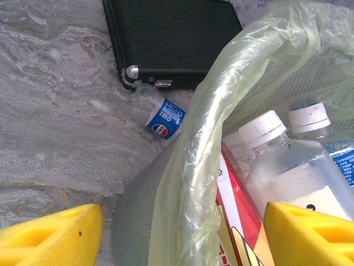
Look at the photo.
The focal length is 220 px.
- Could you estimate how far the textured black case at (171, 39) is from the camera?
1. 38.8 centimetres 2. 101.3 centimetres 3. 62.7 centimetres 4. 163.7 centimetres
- 1.
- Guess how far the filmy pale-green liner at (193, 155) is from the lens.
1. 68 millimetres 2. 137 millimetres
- 1.
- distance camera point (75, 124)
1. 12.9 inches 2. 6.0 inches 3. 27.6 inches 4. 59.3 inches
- 1.
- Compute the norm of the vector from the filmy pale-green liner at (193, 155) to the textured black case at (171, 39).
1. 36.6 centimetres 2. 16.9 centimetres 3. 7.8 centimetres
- 1.
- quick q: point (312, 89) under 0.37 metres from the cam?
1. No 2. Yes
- 2.
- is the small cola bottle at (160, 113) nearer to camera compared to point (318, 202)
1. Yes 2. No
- 2.
